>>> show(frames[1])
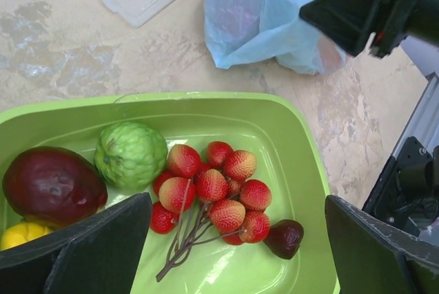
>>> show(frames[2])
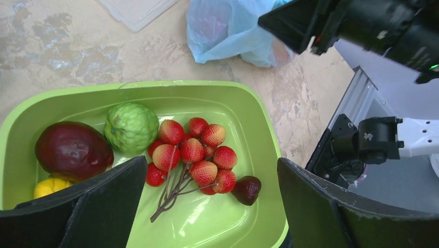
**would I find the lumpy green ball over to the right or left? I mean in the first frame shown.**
left

